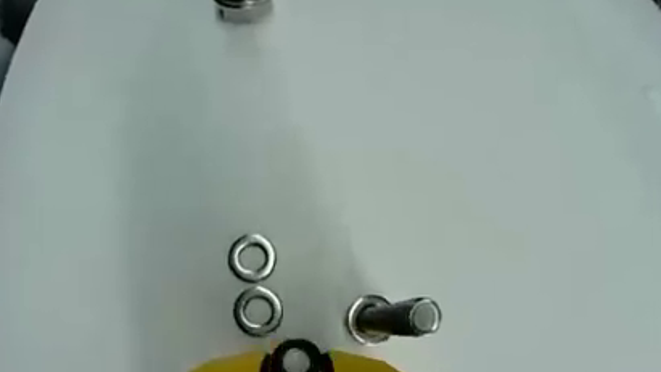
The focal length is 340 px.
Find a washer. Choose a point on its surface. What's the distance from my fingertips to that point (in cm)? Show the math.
Where the fingertips would meet: pixel (311, 343), depth ≈ 12.8 cm
Washer: pixel (251, 239), depth ≈ 13.7 cm
Ahead = object depth - fingertip depth = 13.7 - 12.8 = 0.9 cm
Right of the fingertips ≈ -2.4 cm
Down from the fingertips ≈ -4.1 cm
Straight-line distance = sqrt(ahead^2 + right^2 + down^2) = sqrt(0.9^2 + (-2.4)^2 + (-4.1)^2) = 4.8 cm
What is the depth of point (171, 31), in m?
0.182
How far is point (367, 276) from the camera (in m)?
0.132
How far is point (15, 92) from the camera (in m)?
0.174
